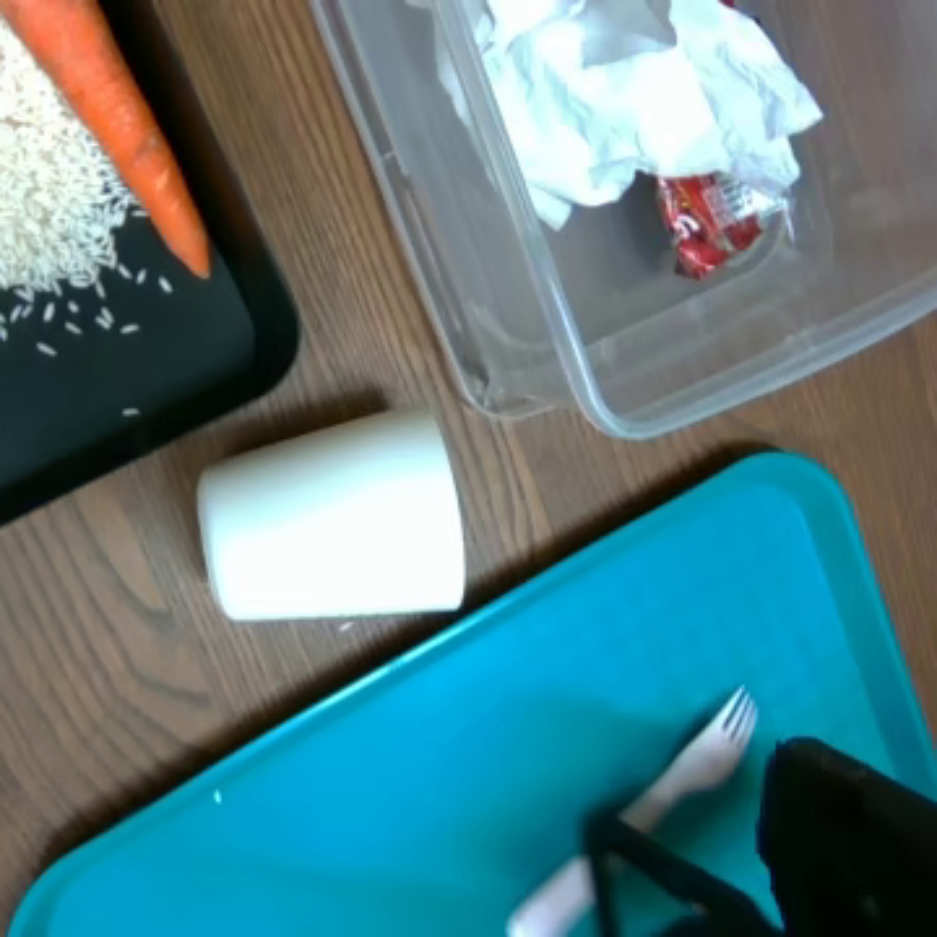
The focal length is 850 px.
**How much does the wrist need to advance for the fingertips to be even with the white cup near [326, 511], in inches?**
approx. 7 in

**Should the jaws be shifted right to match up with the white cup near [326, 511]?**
no

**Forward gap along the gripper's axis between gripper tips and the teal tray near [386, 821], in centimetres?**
approx. 19 cm

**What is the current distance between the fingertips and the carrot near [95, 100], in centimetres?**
approx. 26 cm

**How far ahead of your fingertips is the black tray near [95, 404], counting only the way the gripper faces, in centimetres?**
approx. 22 cm

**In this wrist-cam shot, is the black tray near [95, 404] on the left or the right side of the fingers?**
left

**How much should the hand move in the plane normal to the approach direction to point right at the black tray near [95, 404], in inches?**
4 in left, then 2 in down

